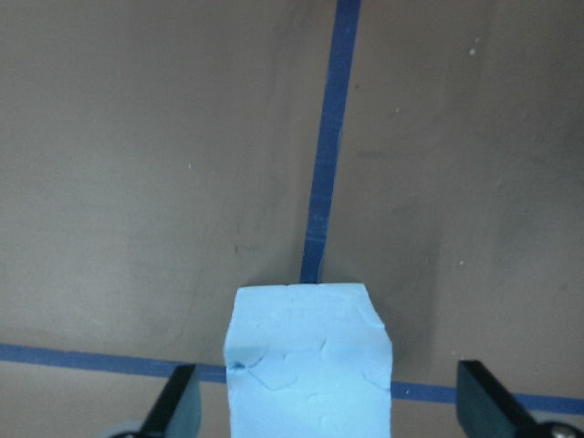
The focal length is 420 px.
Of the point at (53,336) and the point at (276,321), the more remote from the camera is the point at (53,336).
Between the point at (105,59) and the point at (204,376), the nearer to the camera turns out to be the point at (105,59).
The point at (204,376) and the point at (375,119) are one hundred forty-nine millimetres apart.
